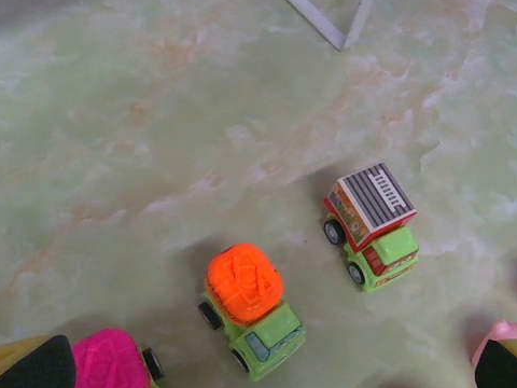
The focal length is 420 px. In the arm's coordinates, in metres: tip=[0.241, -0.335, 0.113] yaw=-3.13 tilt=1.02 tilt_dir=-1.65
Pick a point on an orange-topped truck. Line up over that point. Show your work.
Orange-topped truck: at (245, 303)
Going straight down, the gripper lands at: (244, 377)
Offset right in the picture ≈ -0.004 m
Offset up in the picture ≈ 0.023 m
Picture right, in the arm's axes = (cos(yaw), sin(yaw)) = (cos(-3.13), sin(-3.13)) = (-1.000, -0.012)
Picture up, in the arm's axes = (-sin(yaw), cos(yaw)) = (0.012, -1.000)
Move = offset right × picture right + offset up × picture up = -0.004 × (-1.000, -0.012) + 0.023 × (0.012, -1.000) = (0.004, -0.023) m
Goal = tip + move = (0.241, -0.335) + (0.004, -0.023) = (0.245, -0.358) m
Length of the move = √(0.004² + (-0.023)²) = 0.023 m
Already lined up (within 0.02 m)? 0.023 ≥ 0.02, so no
